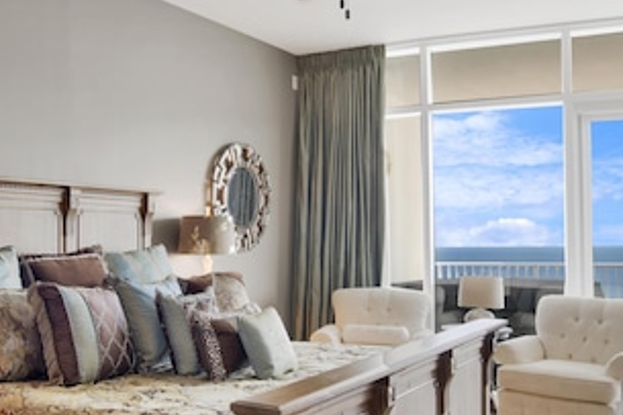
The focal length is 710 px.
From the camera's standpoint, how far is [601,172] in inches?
233

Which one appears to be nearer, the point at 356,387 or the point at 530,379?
the point at 356,387

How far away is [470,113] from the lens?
6.20 m

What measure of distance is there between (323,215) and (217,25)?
186 cm

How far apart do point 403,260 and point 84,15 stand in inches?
136

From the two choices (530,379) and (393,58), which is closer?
(530,379)

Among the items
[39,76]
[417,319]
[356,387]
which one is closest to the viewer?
[356,387]

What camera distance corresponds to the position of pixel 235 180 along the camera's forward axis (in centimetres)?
558

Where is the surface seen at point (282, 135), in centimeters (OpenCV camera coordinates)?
(-27, -62, 625)

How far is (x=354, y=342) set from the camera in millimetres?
5224

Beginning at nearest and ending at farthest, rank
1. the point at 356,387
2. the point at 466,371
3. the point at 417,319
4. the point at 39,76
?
the point at 356,387
the point at 466,371
the point at 39,76
the point at 417,319

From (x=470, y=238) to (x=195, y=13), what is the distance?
2.95m

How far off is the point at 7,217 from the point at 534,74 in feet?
14.2

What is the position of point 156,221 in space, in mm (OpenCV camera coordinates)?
(-1066, 98, 4730)

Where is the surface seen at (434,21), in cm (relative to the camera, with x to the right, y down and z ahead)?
(89, -139, 557)

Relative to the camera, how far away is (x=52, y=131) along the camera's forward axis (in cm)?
388

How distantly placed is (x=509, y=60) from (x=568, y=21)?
0.51 meters

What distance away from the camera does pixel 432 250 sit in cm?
621

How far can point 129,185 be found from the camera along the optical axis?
4472 mm

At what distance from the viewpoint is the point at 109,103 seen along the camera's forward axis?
14.1ft

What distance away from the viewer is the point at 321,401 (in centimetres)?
187

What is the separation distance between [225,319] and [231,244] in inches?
82.0

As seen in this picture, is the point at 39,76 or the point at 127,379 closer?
the point at 127,379
